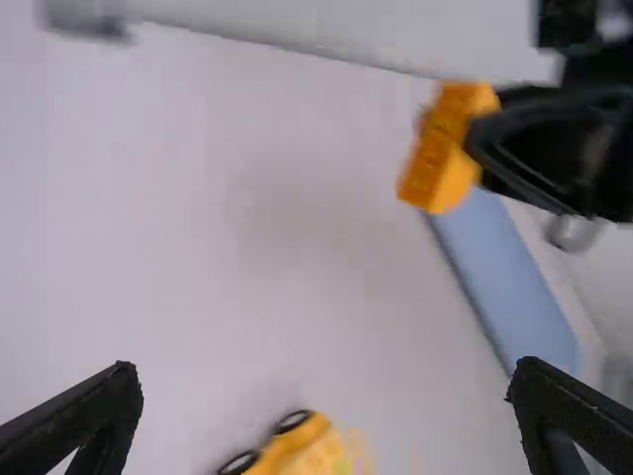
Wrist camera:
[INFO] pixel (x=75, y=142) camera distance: 26.2 cm
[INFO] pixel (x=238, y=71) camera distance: 40.9 cm
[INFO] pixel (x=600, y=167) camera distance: 18.9 cm
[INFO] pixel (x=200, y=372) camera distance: 25.6 cm
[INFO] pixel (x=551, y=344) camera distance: 64.7 cm
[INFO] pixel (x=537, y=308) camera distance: 66.0 cm
